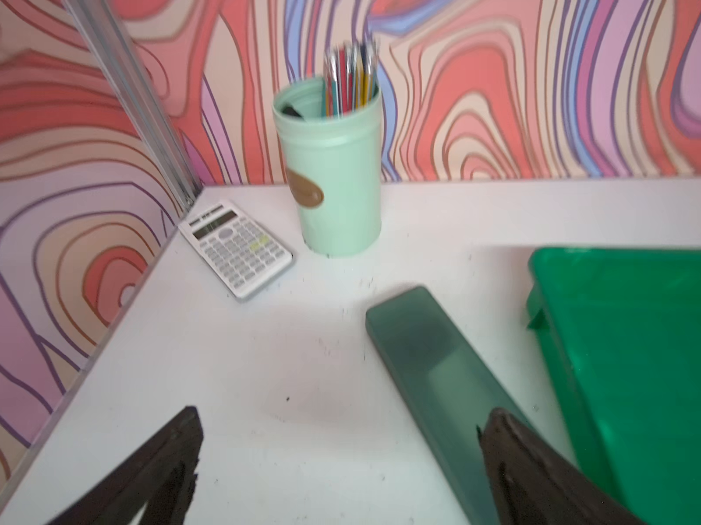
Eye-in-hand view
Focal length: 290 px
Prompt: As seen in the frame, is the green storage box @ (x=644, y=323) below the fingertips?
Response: No.

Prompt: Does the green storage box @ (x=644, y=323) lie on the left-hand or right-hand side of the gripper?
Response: Right.

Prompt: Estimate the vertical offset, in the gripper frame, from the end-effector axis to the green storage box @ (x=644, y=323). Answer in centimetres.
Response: 7.9 cm down.

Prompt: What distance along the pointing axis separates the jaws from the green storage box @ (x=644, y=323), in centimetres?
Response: 14.6 cm.

